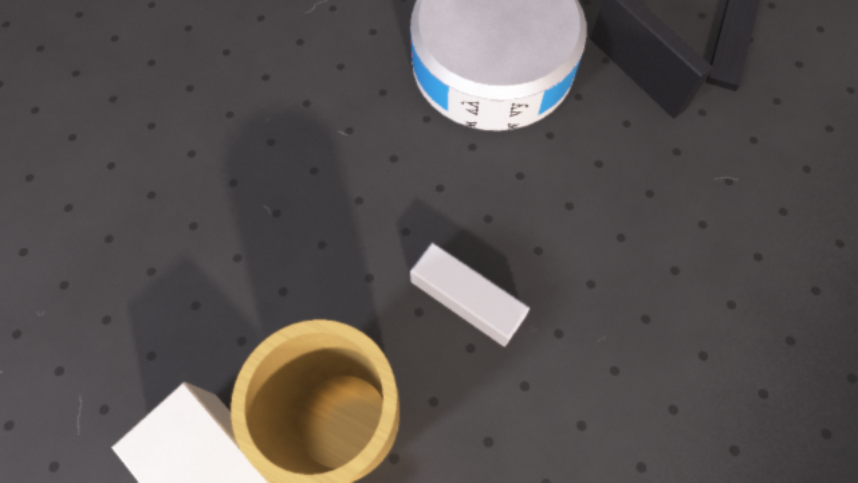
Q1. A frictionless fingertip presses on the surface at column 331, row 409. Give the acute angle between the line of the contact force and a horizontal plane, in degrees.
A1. 90

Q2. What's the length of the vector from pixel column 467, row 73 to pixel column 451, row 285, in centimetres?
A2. 9.8

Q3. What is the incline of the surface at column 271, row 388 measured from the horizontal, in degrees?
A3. 88

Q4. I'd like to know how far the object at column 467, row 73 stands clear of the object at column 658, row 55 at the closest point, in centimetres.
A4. 1.3

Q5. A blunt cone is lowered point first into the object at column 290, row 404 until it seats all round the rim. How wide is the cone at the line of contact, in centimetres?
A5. 4.4

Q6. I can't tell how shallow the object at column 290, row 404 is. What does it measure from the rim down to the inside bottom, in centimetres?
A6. 6.5

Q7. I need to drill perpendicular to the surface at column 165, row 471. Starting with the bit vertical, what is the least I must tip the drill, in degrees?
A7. 0

